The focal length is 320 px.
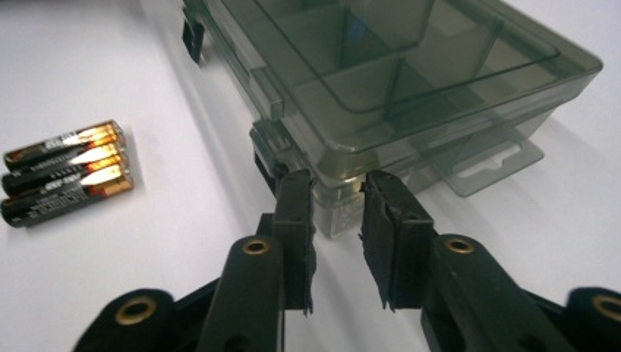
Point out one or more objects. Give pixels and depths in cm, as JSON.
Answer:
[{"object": "box", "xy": [409, 72], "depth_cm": 11.7}, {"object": "batteries", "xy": [66, 172], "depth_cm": 14.2}]

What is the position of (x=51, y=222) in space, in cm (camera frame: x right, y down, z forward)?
(-11.8, 2.1, 14.4)

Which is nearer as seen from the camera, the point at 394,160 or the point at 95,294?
the point at 394,160

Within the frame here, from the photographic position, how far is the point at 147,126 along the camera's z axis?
17.8cm

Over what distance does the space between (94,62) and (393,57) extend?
198mm

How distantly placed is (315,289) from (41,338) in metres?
0.10

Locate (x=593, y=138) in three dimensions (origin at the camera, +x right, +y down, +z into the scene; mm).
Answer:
(156, -20, 174)

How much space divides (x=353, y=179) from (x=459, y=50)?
90 millimetres

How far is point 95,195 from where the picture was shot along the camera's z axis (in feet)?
0.47

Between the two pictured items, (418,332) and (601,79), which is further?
(601,79)

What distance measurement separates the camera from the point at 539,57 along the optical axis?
0.13m

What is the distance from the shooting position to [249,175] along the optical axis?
0.523ft

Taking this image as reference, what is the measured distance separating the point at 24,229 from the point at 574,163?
0.884ft

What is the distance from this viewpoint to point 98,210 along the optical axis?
5.81 inches

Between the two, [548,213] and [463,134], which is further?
[548,213]

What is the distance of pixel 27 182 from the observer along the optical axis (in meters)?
0.14

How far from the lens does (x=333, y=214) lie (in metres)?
0.10

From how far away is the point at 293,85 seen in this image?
0.327ft
